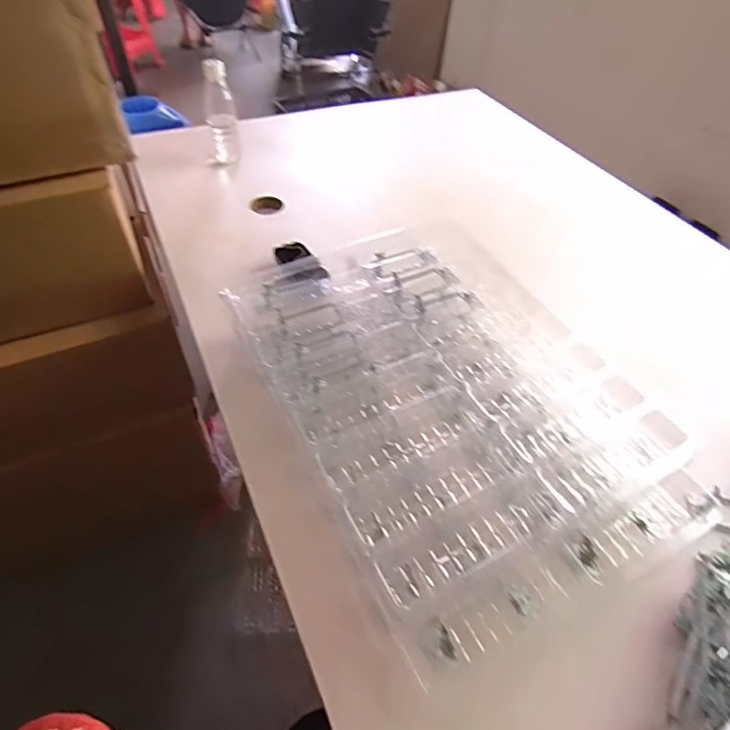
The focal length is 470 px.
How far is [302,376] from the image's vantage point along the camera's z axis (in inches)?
19.75

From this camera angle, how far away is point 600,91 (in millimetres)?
1948

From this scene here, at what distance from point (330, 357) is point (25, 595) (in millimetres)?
1140

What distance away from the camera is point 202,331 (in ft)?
2.010

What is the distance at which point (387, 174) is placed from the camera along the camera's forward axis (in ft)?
3.398

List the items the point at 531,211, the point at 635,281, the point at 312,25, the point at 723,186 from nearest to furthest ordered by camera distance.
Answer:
the point at 635,281 < the point at 531,211 < the point at 723,186 < the point at 312,25

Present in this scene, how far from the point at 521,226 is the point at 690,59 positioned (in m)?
1.126

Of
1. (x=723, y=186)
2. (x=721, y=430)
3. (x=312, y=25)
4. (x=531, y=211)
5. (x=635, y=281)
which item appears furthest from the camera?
(x=312, y=25)

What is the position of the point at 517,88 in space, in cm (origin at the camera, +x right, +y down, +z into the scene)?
(74.2, -134.4, 230.4)

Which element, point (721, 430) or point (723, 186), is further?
point (723, 186)

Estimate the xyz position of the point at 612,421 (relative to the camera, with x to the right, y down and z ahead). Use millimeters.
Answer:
(261, 59, 498)

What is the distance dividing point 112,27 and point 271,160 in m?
1.888

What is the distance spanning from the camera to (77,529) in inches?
47.80

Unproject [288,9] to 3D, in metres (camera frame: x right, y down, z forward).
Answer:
(-0.364, -1.703, 2.269)

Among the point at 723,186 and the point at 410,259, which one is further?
the point at 723,186

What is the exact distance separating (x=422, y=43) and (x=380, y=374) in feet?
7.909

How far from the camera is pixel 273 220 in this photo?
2.710 feet

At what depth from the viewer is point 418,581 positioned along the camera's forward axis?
0.394 meters

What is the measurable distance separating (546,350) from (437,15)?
2.304 meters

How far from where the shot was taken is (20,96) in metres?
0.847

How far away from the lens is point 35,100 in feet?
2.899

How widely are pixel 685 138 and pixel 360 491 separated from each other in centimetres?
173.5

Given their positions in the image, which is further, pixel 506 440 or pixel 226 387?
pixel 226 387
